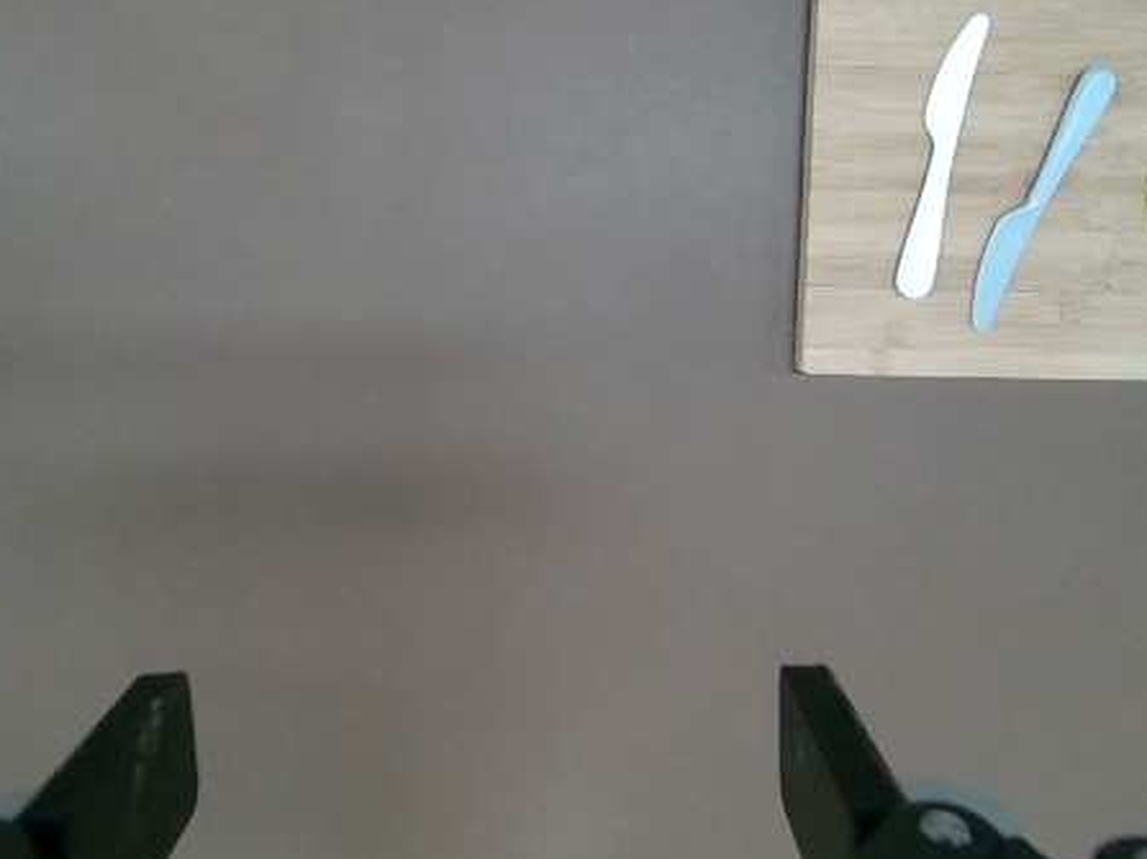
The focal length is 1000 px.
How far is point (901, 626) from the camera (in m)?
0.643
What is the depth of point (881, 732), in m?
0.651
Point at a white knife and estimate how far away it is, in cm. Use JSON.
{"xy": [948, 96], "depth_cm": 59.5}
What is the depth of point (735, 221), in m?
0.614
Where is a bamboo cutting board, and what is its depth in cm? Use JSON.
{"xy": [1107, 301], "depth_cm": 61.1}
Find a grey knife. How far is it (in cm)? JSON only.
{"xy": [1091, 96], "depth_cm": 59.3}
